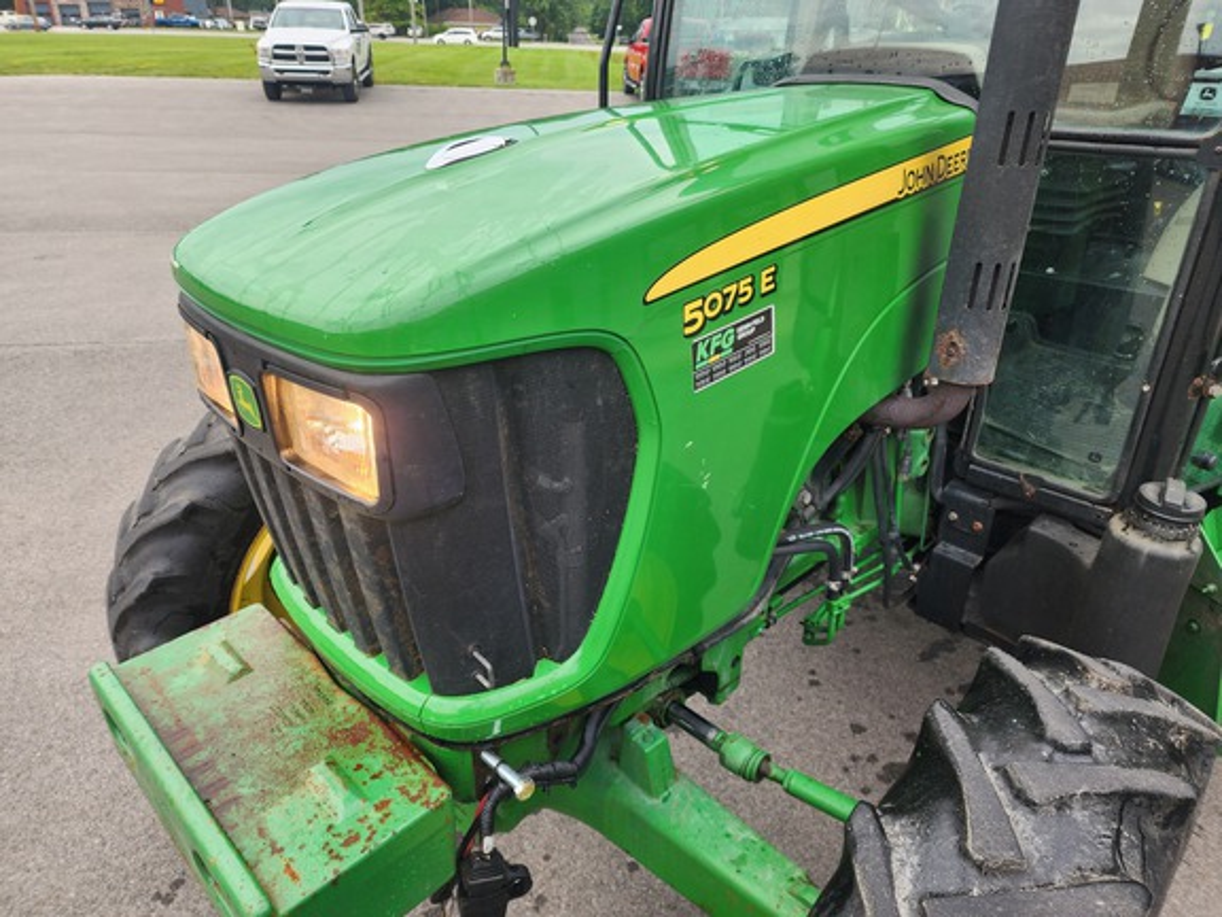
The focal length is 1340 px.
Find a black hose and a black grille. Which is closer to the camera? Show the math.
Black hose: pixel (550, 769), depth ~ 211.6 cm
Black grille: pixel (486, 538), depth ~ 188.5 cm
Compare the depths: 188.5 < 211.6
Answer: black grille
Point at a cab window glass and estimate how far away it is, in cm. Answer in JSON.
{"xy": [1089, 317], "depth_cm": 250.9}
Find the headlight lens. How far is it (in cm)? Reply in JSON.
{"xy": [325, 436], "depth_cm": 182.0}
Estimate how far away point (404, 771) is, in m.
2.068
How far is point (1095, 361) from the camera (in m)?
2.522
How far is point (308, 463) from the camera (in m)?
1.867
